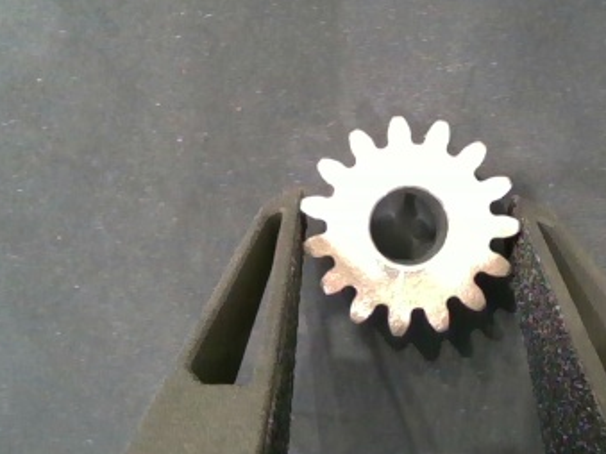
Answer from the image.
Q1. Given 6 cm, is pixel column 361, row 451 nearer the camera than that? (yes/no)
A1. No

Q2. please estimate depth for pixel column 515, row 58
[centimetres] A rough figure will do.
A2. 13 cm

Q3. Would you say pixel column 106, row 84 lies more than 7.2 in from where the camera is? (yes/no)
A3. No

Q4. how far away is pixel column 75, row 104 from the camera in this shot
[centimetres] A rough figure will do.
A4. 14 cm

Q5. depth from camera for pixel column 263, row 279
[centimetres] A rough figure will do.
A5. 10 cm

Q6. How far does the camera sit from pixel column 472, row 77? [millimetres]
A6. 133 mm

